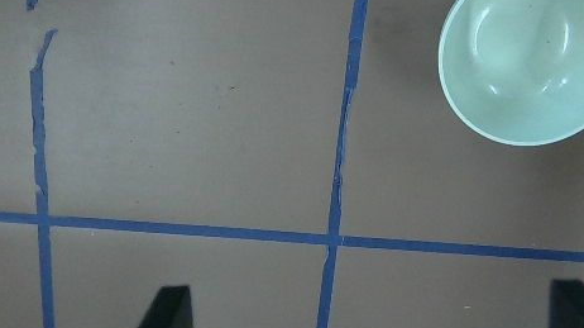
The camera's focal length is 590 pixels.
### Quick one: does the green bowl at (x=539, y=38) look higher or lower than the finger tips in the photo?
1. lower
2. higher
2

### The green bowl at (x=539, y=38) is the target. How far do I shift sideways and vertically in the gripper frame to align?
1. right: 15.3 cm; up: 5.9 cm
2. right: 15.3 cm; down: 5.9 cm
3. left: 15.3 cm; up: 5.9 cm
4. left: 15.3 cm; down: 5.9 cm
1

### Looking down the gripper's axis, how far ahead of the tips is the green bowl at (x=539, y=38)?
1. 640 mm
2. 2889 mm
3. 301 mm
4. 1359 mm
3

